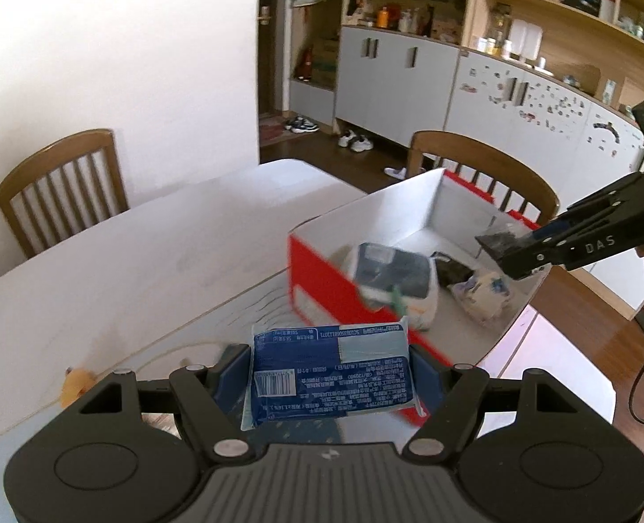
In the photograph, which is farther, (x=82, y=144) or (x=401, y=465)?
(x=82, y=144)

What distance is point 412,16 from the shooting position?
1873mm

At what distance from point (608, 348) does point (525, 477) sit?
189.7cm

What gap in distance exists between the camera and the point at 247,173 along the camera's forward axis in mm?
618

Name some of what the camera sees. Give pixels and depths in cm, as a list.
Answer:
- white worktop (133, 259): 42.9 cm
- box (328, 281): 29.5 cm
- pale crumpled bag (483, 295): 34.9 cm
- blue pack (328, 370): 12.4 cm

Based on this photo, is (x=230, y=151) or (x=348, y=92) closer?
(x=230, y=151)

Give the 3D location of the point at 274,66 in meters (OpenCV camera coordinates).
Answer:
(-0.461, -1.848, 2.739)

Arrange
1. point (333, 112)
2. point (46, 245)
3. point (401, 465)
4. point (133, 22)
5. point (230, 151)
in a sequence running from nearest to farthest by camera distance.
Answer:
1. point (401, 465)
2. point (133, 22)
3. point (46, 245)
4. point (230, 151)
5. point (333, 112)

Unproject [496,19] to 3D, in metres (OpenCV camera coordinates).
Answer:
(1.065, -1.516, 1.428)

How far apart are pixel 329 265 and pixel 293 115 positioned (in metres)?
3.010

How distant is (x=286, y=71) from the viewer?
8.835 feet

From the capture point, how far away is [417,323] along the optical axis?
0.339 meters

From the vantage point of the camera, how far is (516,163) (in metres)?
0.721

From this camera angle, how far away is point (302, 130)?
2.697m

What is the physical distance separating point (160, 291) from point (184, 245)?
8.8 cm

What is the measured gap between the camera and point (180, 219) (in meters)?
0.502

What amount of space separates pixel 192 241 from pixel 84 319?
19.6 cm

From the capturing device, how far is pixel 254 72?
1.136 m
